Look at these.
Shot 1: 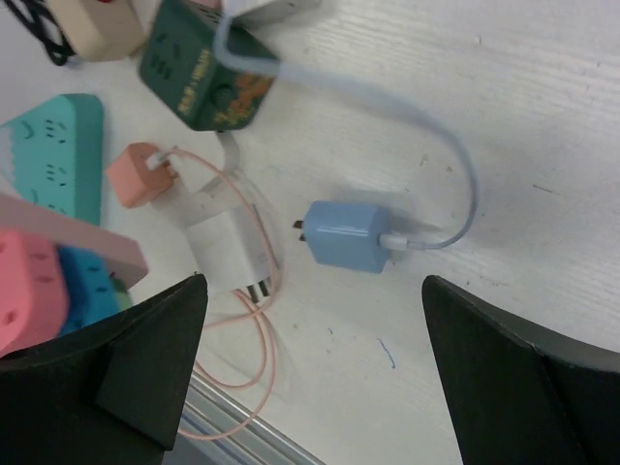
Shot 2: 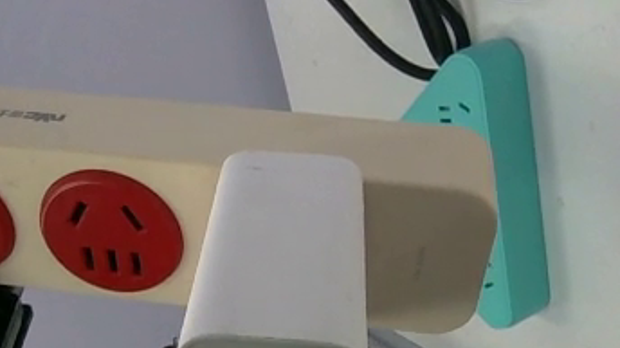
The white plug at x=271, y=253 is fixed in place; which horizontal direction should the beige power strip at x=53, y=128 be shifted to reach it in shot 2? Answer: Right
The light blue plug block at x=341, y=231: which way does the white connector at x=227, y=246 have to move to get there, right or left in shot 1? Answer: Right
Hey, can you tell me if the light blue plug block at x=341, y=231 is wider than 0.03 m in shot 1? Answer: Yep
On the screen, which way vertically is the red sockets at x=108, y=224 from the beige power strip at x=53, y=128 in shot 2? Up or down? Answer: Down
